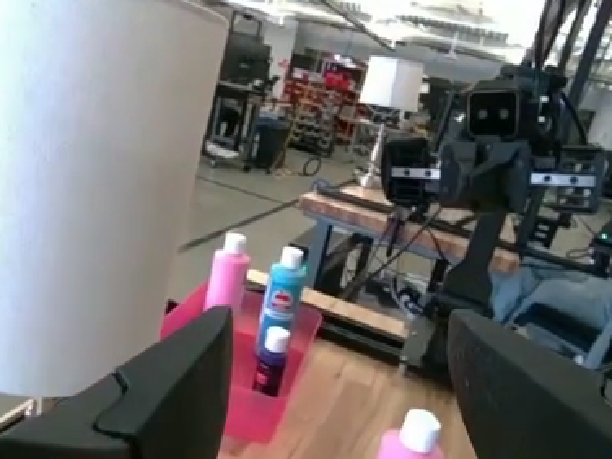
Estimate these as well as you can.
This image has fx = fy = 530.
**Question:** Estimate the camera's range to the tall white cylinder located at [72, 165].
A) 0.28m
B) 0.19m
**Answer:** A

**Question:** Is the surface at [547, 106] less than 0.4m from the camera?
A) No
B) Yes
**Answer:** A

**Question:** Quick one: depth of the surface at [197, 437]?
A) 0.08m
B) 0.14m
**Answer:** A

